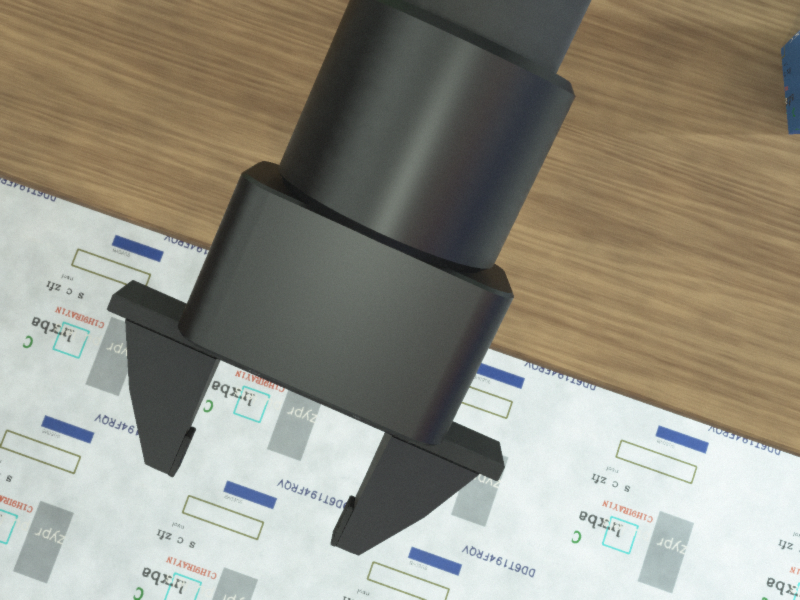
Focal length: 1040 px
[INFO] distant one of point <610, 324>, point <787, 513>: point <787, 513>
[INFO] distant one of point <259, 199>, point <565, 308>: point <565, 308>
[INFO] distant one of point <373, 139>, point <484, 422>: point <484, 422>
[INFO] point <791, 46> depth estimate: 0.732 m
[INFO] real distance point <484, 422> to point <610, 324>: 0.796 m
[INFO] spatial distance point <791, 46> to point <373, 139>: 0.546 m
